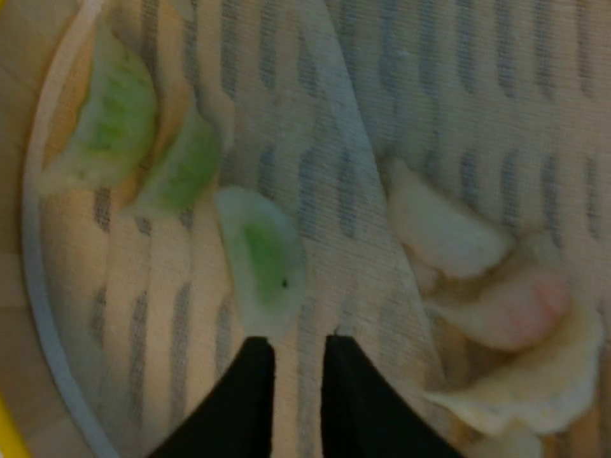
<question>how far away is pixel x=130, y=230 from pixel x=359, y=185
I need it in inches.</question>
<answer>3.1</answer>
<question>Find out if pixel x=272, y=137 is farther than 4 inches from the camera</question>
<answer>yes</answer>
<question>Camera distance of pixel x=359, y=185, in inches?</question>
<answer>7.8</answer>
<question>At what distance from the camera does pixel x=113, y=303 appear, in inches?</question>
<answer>7.4</answer>
